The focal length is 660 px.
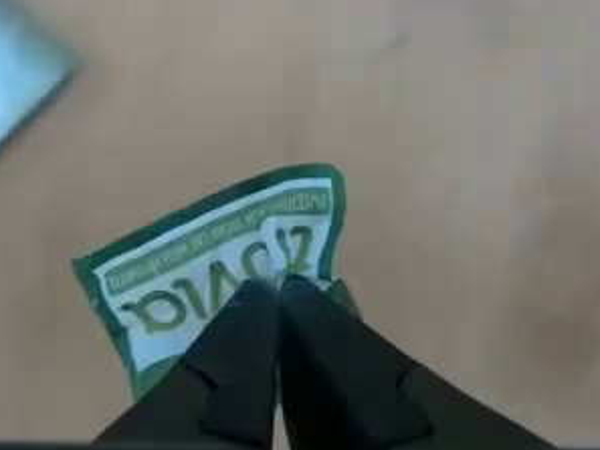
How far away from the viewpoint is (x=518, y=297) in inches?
5.80

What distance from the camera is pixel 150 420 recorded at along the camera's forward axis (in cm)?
6.0

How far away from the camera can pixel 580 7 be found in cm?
14.6

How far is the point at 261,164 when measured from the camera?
13.8 centimetres

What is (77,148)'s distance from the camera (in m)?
0.132

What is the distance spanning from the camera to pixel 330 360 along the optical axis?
0.077 m

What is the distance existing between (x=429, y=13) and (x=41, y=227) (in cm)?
9.3

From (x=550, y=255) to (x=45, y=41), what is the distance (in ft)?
0.379

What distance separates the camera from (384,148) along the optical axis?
5.56 inches

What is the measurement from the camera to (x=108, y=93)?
13.2 centimetres

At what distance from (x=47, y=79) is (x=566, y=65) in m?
0.109

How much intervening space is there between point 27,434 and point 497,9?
134mm

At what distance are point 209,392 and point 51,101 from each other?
8.8 cm

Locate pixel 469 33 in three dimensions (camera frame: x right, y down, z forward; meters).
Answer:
(0.035, -0.040, 0.142)

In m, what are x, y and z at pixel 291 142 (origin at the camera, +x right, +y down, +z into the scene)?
(-0.002, -0.017, 0.138)

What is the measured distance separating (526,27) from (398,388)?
0.100 meters

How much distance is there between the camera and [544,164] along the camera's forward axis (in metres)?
0.146

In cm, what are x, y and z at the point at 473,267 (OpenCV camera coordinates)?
(3.6, 0.9, 14.6)
